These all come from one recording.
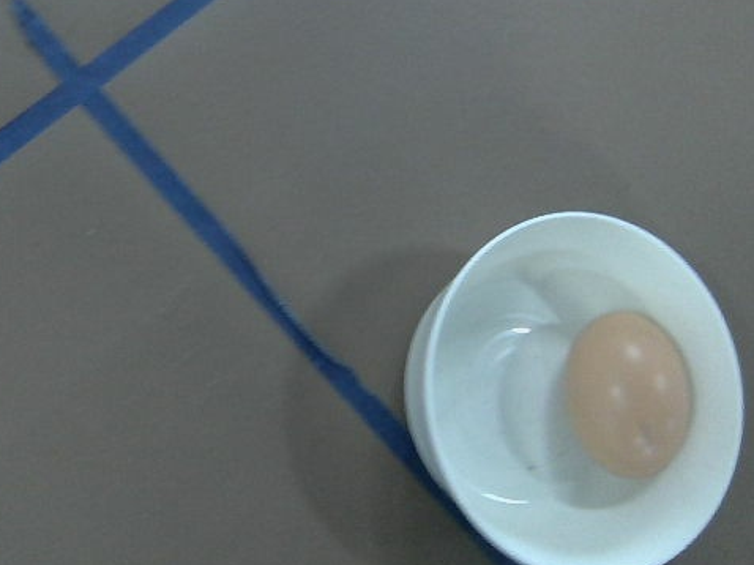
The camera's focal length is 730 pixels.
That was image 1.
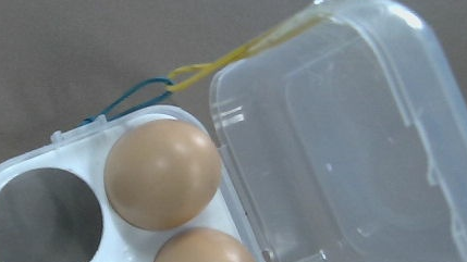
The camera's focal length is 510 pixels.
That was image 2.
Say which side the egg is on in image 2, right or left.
Left
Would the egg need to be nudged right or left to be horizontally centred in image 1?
Left
